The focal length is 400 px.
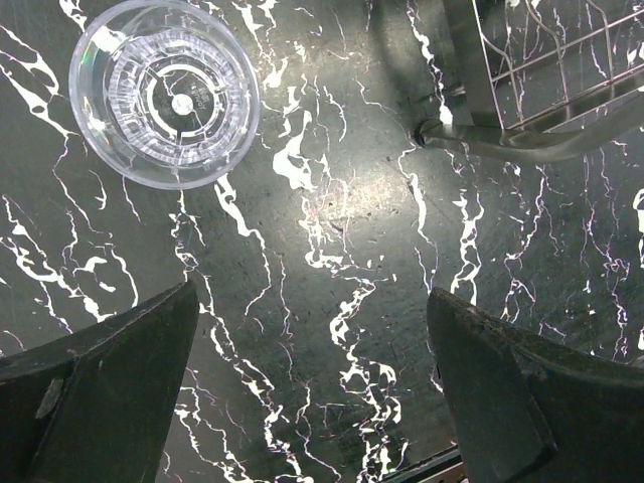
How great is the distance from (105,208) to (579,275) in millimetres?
433

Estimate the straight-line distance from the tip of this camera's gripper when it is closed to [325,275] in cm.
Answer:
18.0

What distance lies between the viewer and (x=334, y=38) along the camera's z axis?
0.270m

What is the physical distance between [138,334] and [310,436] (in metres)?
0.332

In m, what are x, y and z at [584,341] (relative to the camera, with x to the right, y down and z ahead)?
(0.295, 0.107, 0.427)

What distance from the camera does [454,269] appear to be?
1.170ft

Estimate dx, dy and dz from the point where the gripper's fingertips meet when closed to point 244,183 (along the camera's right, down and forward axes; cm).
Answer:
(-5.0, -6.3, 14.0)

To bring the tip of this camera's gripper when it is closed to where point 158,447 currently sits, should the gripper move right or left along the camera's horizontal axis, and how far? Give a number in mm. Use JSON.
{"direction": "left", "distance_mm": 43}

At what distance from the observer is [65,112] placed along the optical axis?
249 mm

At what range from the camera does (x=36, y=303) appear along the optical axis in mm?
284

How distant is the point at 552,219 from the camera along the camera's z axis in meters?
0.363

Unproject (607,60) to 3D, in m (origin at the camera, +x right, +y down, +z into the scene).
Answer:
(0.242, -0.151, 0.322)

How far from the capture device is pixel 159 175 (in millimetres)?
269

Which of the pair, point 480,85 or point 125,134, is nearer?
point 480,85

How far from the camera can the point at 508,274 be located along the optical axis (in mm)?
372

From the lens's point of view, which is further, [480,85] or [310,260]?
[310,260]

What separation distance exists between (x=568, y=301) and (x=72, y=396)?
0.450m

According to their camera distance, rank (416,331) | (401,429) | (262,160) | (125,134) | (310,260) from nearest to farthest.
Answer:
(125,134), (262,160), (310,260), (416,331), (401,429)

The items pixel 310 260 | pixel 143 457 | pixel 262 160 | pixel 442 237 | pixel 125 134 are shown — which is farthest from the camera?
pixel 442 237

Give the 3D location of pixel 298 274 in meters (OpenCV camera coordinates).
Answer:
(-0.013, 0.025, 0.323)

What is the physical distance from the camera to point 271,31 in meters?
0.260

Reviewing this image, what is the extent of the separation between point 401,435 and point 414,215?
9.42 inches

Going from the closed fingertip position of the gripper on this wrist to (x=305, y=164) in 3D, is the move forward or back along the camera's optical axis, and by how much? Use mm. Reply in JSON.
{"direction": "forward", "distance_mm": 146}

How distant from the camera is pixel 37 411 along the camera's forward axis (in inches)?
2.51

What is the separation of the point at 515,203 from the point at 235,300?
0.842 feet

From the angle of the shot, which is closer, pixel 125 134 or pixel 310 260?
pixel 125 134

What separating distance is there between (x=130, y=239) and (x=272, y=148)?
122 millimetres
